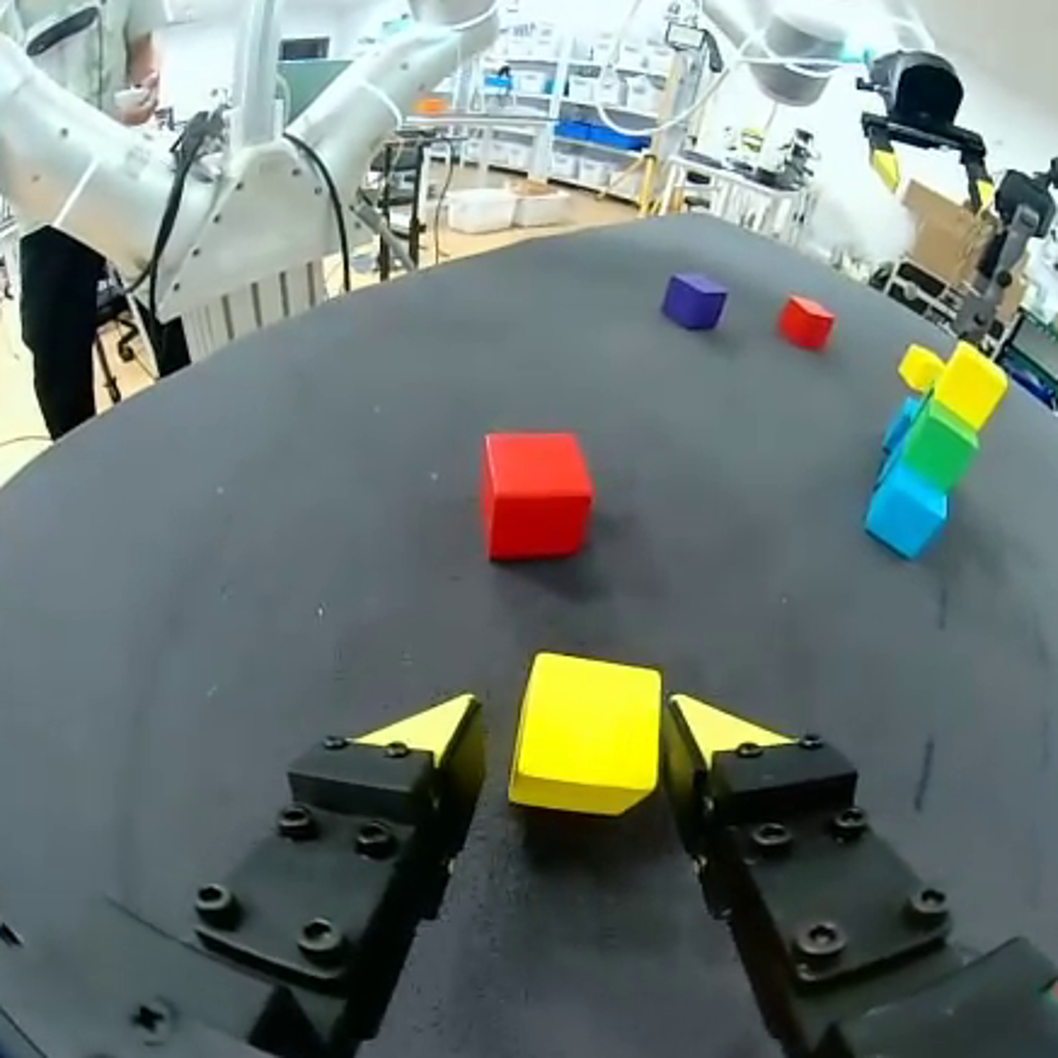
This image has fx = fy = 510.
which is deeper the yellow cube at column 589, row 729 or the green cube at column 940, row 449 the green cube
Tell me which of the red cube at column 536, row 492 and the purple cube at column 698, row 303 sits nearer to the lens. the red cube
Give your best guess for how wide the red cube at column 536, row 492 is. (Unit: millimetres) about 33 mm
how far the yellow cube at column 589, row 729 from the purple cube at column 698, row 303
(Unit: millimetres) about 295 mm
